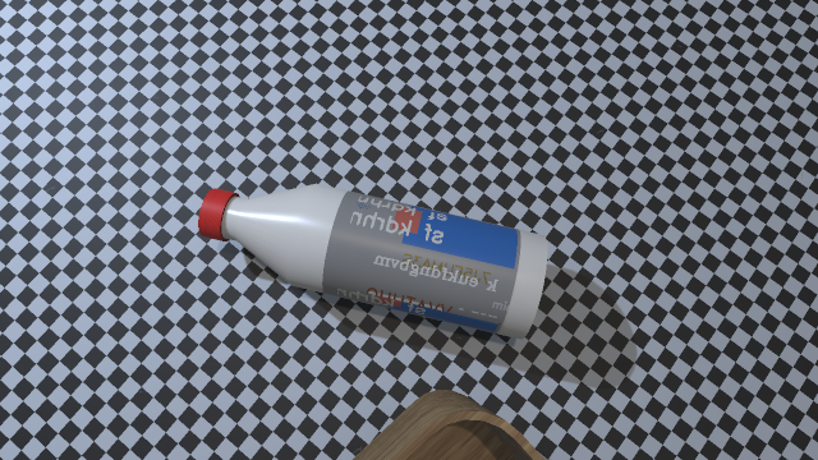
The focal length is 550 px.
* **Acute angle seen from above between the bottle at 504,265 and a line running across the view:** 13 degrees
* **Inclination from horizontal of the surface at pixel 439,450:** 0 degrees
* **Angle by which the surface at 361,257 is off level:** 20 degrees
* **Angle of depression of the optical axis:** 77 degrees
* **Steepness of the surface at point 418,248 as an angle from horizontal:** 2 degrees
